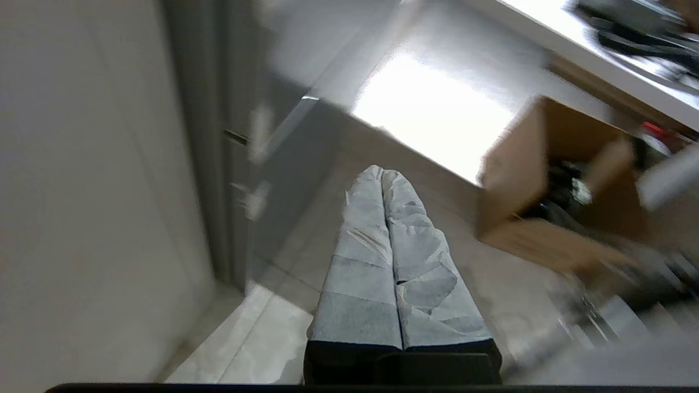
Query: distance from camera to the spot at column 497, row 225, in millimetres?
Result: 1296 mm.
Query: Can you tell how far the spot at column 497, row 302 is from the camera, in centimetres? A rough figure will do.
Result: 137 cm.
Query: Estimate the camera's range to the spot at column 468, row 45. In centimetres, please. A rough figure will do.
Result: 206 cm.
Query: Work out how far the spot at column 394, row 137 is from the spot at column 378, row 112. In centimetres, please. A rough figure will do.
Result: 15 cm.
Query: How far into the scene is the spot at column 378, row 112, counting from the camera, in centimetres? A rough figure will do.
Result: 166 cm.
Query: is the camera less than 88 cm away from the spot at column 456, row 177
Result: No.
